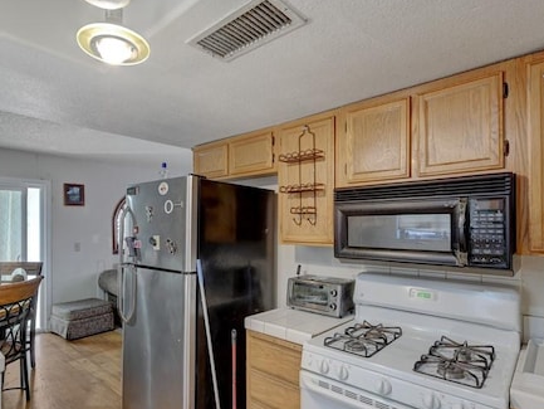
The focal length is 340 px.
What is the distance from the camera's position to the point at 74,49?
142 cm

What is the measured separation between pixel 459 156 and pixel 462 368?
3.00 ft

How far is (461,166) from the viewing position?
1.63 m

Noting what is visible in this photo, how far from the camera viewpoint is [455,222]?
5.01ft

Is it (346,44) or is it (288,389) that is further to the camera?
(288,389)

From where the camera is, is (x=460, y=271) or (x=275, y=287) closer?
(x=460, y=271)

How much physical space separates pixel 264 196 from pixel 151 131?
3.21ft

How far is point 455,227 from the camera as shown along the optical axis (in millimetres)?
1524

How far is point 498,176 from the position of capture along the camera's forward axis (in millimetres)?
1462

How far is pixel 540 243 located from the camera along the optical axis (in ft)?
4.76

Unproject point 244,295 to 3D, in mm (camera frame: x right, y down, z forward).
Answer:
(-197, 629, 2315)

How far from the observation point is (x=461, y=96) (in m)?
1.66

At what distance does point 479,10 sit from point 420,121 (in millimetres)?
597

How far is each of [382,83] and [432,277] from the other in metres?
1.07

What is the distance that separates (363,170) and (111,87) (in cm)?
142

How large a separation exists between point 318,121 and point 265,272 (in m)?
1.13

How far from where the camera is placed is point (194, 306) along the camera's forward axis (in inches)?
78.2

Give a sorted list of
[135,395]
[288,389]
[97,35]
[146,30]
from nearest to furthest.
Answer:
[97,35] < [146,30] < [288,389] < [135,395]

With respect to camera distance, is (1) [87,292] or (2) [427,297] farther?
(1) [87,292]

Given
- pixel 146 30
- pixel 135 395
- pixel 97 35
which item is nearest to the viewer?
pixel 97 35

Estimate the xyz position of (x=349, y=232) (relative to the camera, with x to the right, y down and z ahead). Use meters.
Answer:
(0.42, 0.16, 1.90)

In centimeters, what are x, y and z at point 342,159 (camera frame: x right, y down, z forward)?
(40, -26, 203)

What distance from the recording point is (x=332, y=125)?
6.84 ft
